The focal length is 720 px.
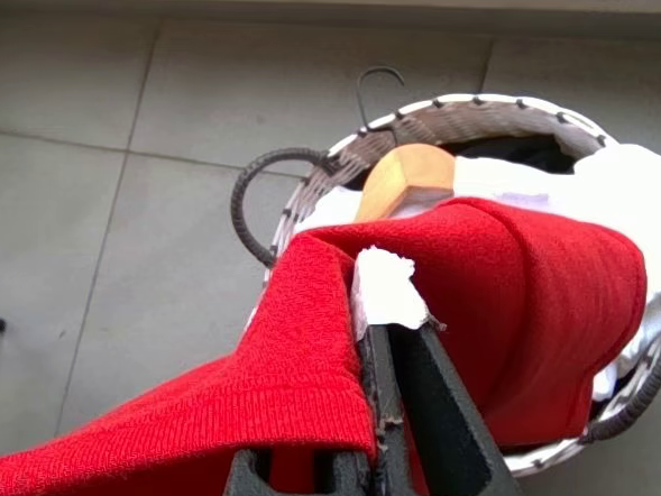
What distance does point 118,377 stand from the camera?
48.05 inches

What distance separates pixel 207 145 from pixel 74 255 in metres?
0.331

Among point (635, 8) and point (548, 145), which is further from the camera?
point (635, 8)

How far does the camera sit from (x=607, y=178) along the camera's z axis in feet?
2.028

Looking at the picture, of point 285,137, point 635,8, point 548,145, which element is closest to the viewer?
point 548,145

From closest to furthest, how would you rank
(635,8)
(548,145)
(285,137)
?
(548,145) < (635,8) < (285,137)

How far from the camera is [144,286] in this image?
1.235 metres

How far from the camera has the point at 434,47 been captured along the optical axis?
110.3cm

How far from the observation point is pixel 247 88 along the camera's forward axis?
1.230 meters

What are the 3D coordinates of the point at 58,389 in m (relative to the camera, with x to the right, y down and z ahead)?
(-0.493, 0.257, 1.270)

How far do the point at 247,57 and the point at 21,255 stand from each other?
1.902ft

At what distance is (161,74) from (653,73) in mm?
802

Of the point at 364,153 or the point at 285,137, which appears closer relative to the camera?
the point at 364,153

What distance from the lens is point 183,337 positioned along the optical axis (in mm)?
1182

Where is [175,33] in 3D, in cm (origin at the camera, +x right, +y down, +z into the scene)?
(-28.1, -38.6, 131.7)

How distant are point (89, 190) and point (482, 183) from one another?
0.882 metres

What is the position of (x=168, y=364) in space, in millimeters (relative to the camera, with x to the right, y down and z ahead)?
(-270, 193, 1184)

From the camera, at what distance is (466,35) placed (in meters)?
1.086

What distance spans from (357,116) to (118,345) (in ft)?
1.839

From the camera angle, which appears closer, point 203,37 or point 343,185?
point 343,185

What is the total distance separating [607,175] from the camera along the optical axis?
61.9 cm

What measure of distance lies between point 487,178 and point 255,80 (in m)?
0.654

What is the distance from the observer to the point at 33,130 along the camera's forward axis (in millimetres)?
1420
